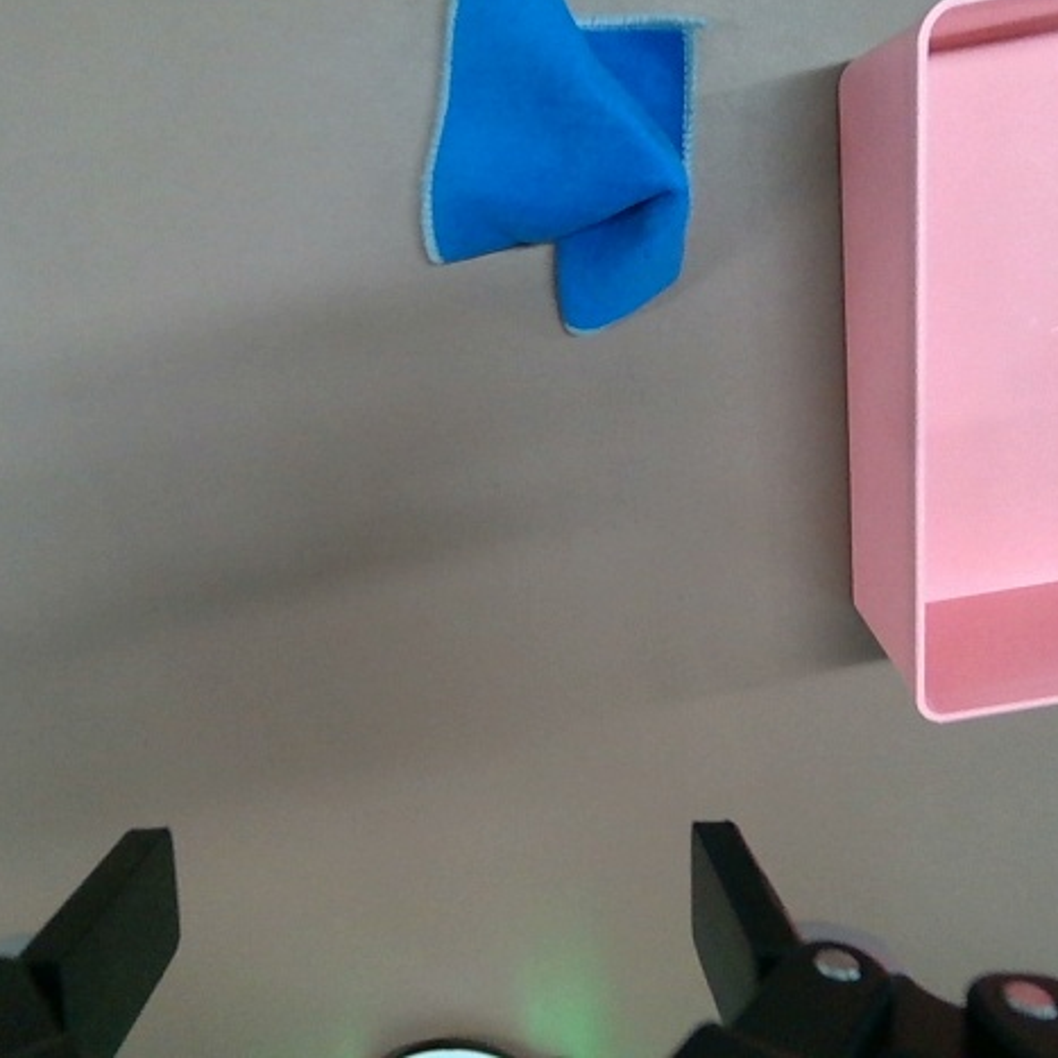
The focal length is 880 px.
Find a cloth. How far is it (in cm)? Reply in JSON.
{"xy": [558, 164], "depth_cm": 40.6}
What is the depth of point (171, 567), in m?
0.51
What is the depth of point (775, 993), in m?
0.10
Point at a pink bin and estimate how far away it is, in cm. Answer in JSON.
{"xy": [886, 424], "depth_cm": 42.2}
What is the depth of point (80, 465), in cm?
48.3
